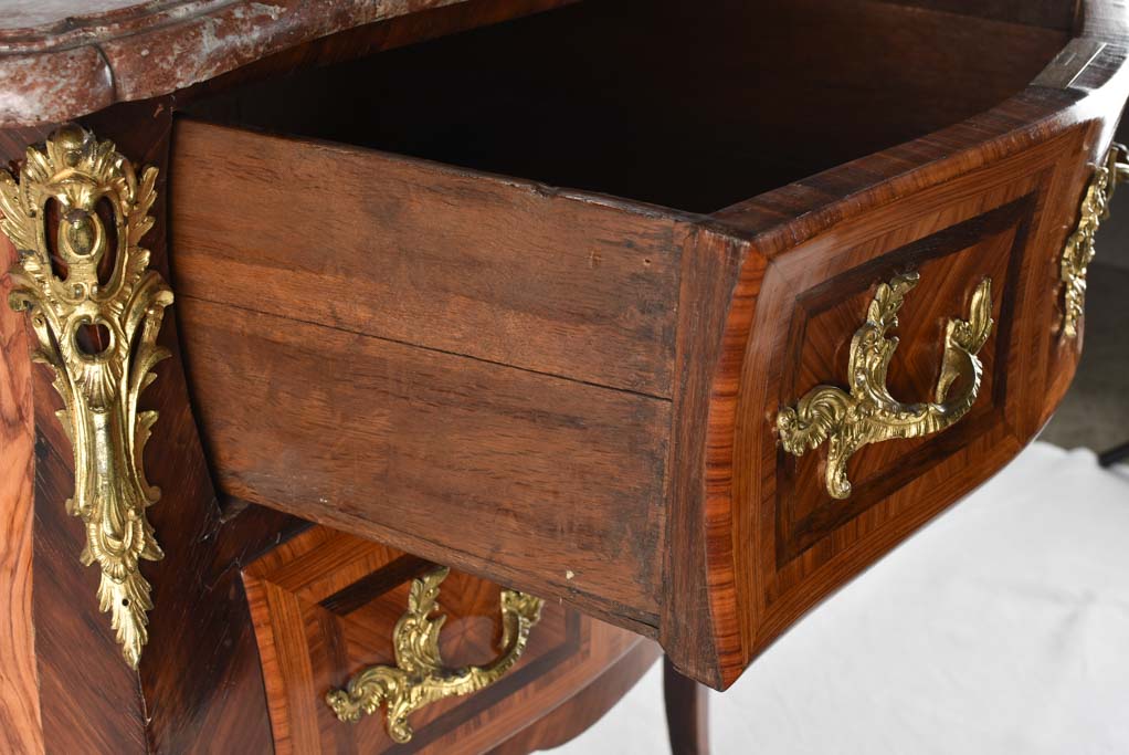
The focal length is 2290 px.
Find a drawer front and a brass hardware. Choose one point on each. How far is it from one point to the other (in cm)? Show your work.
Drawer front: at (894, 373), depth ≈ 109.8 cm
Brass hardware: at (874, 395), depth ≈ 106.0 cm
Gap across the image ≈ 1.8 cm
Depth gap = 109.8 - 106.0 = 3.8 cm
Total distance = √(gap across the image² + depth gap²) = √(1.8² + 3.8²) = 4.2 cm
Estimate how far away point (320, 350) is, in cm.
107.5
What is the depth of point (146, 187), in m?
1.055
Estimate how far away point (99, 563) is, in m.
1.113
